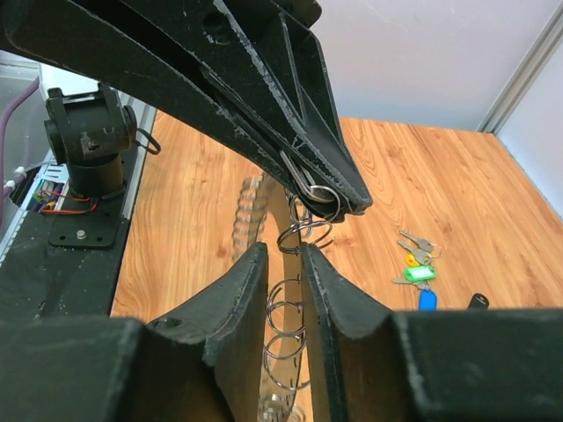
If I'm looking through this camera, how far away is the spot at (420, 121)? Answer in a sentence.
Relative to the camera, the spot at (420, 121) sits at a depth of 33 inches.
If I'm looking through this camera, how far away is the spot at (259, 24)? Answer in a sentence.
Relative to the camera, the spot at (259, 24) sits at a depth of 6 inches.
If I'm looking through this camera, how far away is the spot at (207, 281)? Answer in a sentence.
Relative to the camera, the spot at (207, 281) sits at a depth of 18 inches.
If I'm looking through this camera, how far away is the spot at (513, 271)? Answer in a sentence.
Relative to the camera, the spot at (513, 271) sits at a depth of 21 inches.
If I'm looking through this camera, how far away is the spot at (458, 127)? Answer in a sentence.
Relative to the camera, the spot at (458, 127) sits at a depth of 34 inches.
